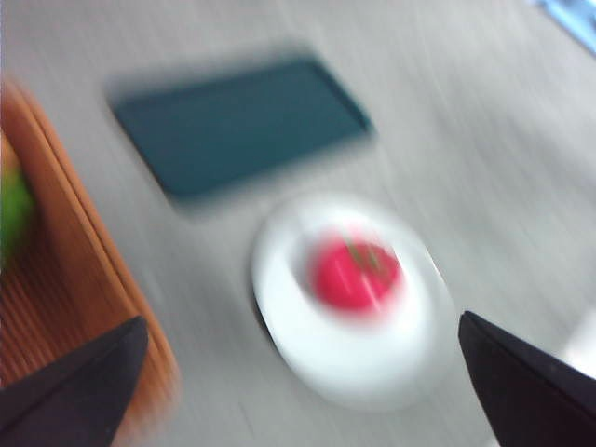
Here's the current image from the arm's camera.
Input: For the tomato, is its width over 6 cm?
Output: Yep
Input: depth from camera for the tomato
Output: Approx. 35.6 cm
